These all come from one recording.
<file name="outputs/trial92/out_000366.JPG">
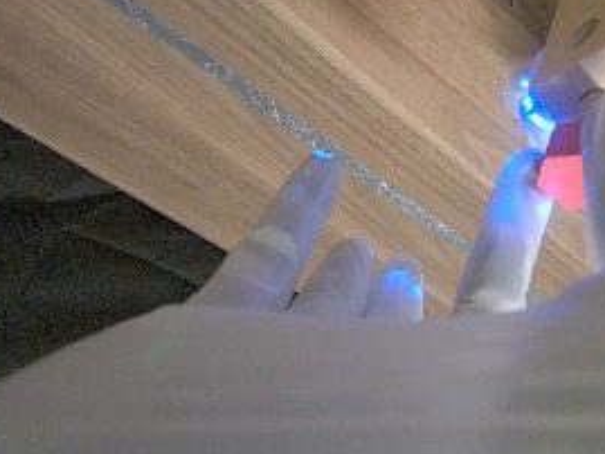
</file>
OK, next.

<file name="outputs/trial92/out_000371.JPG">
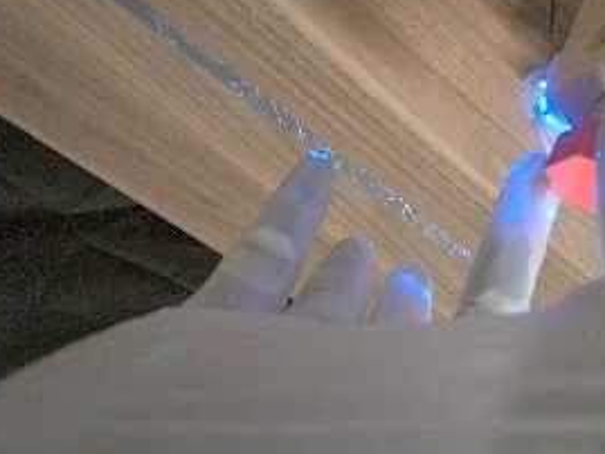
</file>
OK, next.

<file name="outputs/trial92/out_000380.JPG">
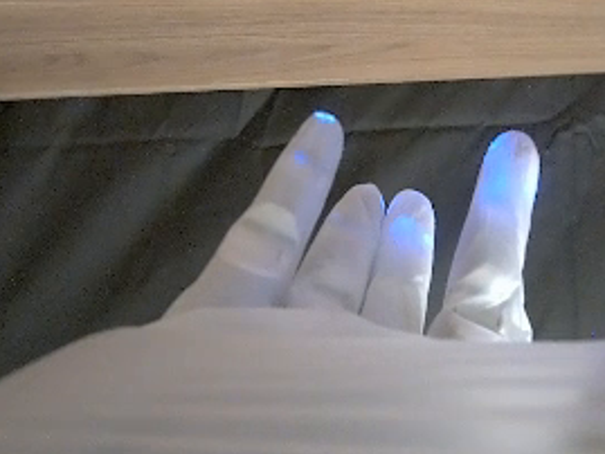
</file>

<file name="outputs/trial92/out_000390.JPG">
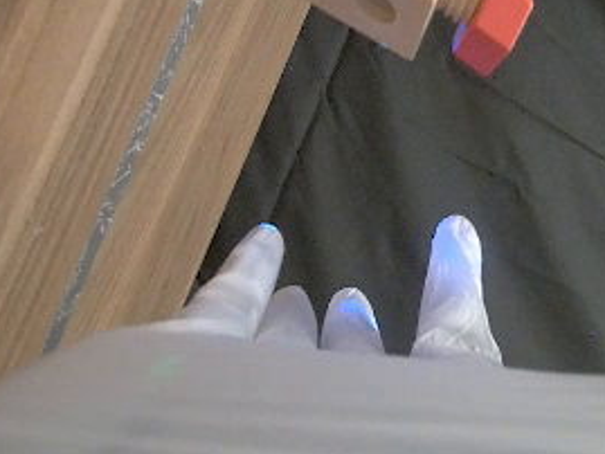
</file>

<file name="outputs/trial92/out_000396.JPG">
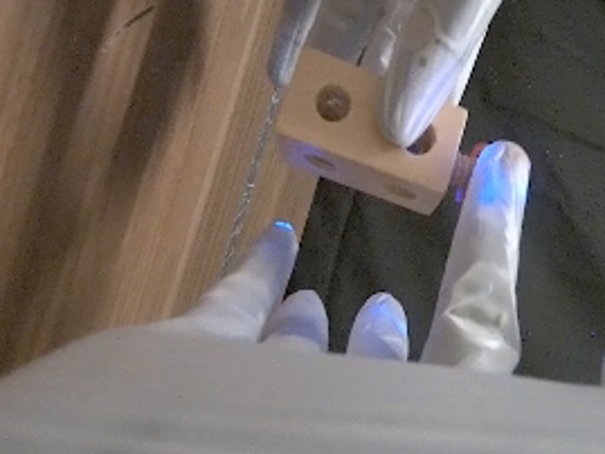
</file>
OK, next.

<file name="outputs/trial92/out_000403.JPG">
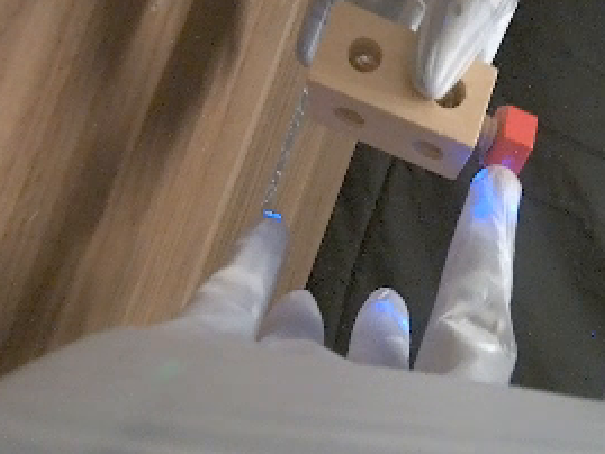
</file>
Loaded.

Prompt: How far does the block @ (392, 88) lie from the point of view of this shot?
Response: 177 millimetres.

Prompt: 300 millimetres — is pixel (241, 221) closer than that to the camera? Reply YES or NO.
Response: NO.

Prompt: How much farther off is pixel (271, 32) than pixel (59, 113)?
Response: 138 millimetres.

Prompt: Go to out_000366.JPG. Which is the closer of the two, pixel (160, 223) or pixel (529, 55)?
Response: Pixel (529, 55).

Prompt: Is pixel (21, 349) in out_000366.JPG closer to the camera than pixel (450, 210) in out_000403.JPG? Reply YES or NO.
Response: YES.

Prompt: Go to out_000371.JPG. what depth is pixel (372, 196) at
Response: 426 millimetres.

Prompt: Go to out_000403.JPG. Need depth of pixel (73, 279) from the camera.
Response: 233 millimetres.

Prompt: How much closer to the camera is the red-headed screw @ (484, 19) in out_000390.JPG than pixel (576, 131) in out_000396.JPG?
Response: 507 millimetres.

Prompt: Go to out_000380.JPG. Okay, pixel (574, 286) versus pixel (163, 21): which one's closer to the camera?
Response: Pixel (163, 21).

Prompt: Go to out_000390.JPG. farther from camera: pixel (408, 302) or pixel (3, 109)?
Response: Pixel (408, 302).

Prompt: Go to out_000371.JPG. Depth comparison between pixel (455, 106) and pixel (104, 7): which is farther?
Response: Pixel (104, 7).

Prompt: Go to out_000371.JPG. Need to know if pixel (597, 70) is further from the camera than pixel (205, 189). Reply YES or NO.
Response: NO.

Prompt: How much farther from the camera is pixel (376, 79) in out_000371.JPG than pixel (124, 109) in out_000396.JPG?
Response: 94 millimetres.

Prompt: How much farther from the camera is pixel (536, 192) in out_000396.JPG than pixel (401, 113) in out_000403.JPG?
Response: 463 millimetres.

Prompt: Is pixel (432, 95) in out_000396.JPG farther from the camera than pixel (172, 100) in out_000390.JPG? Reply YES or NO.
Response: NO.

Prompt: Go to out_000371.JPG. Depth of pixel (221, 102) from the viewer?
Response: 421 millimetres.

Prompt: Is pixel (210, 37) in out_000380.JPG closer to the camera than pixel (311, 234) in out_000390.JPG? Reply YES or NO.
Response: YES.

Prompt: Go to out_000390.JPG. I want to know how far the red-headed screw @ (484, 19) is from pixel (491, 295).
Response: 521 millimetres.

